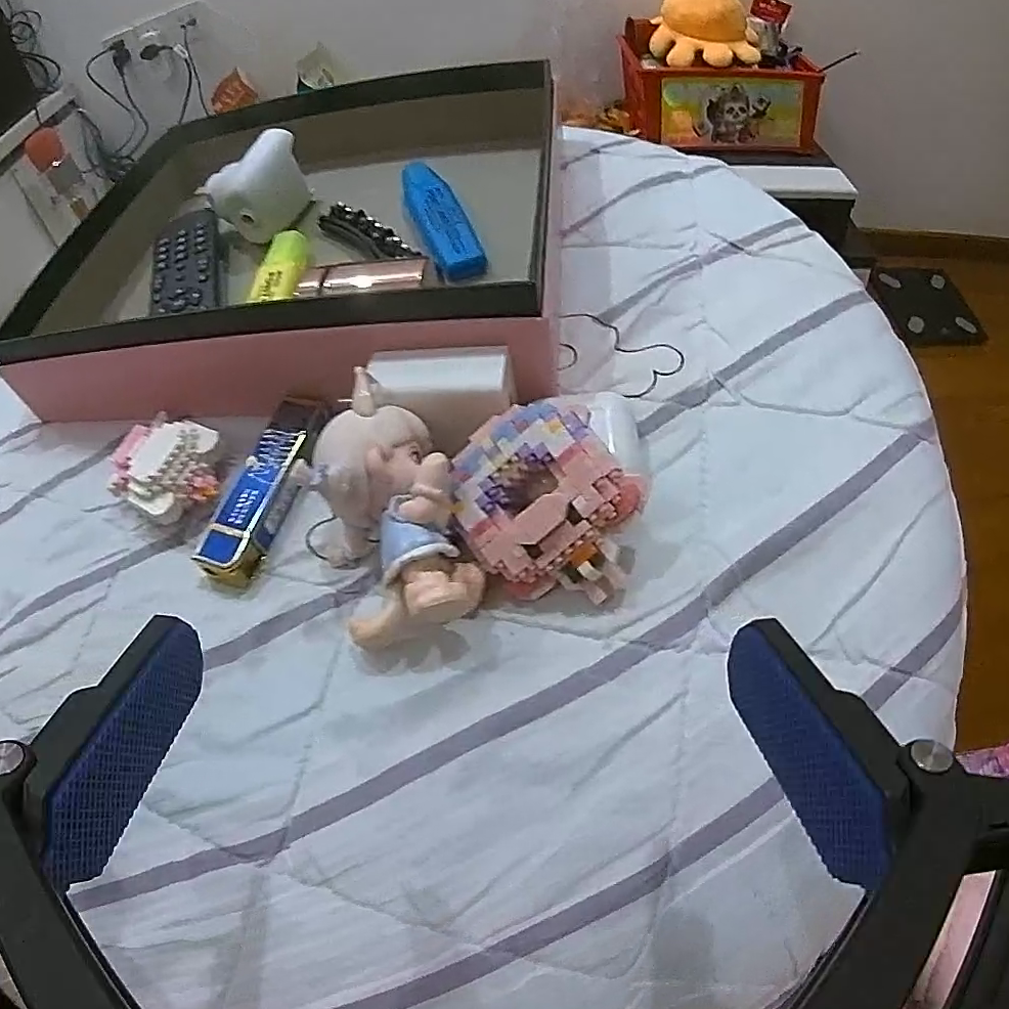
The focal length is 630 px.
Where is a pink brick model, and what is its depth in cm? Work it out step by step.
Location: (543, 494)
Edge pixels: (475, 432), (622, 585)
Size in pixels = √((622 − 475)² + (585 − 432)²) = 212 px
Physical size ≈ 6.4 cm
Distance = focal length × physical size ÷ size in pixels = 630 × 6.4 ÷ 212 = 19.0 cm
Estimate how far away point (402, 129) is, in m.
0.38
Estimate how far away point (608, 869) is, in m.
0.14
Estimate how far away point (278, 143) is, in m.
0.32
